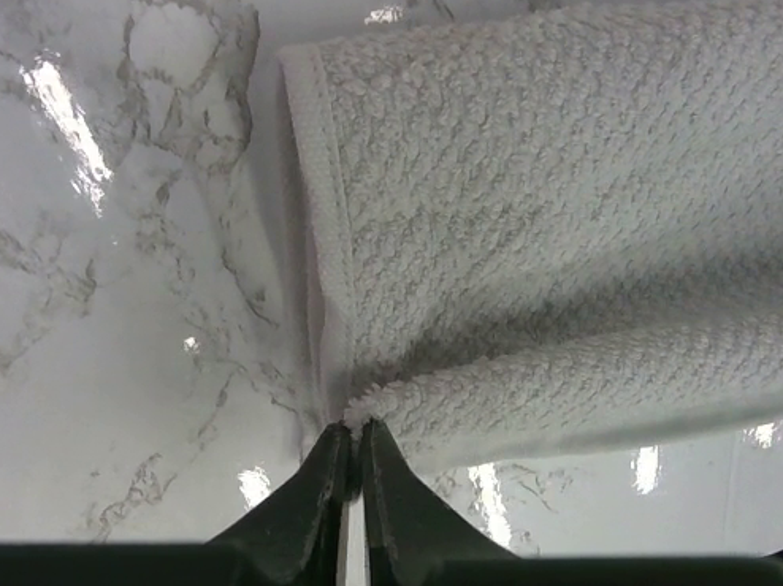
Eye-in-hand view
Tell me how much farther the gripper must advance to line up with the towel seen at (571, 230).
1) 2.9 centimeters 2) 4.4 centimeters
2)
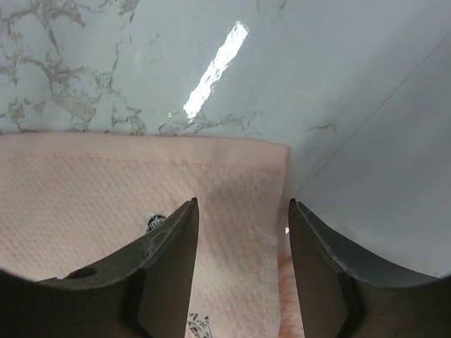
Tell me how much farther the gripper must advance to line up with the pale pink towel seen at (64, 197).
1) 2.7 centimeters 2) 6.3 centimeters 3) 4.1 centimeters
1)
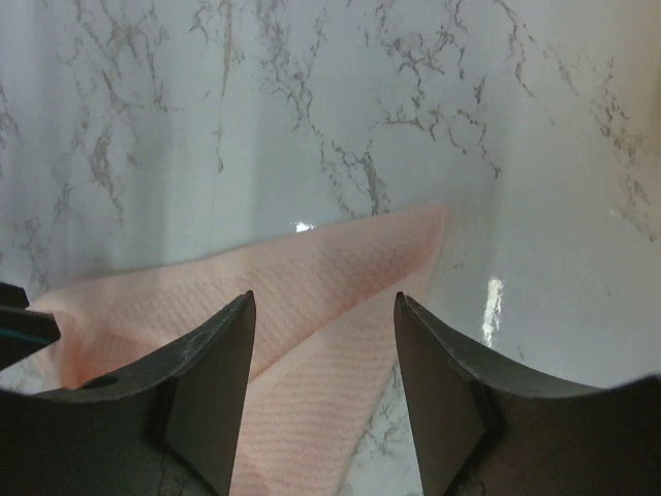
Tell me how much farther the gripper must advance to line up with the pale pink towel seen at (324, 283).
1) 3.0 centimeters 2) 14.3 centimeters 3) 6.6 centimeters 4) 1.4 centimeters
1)
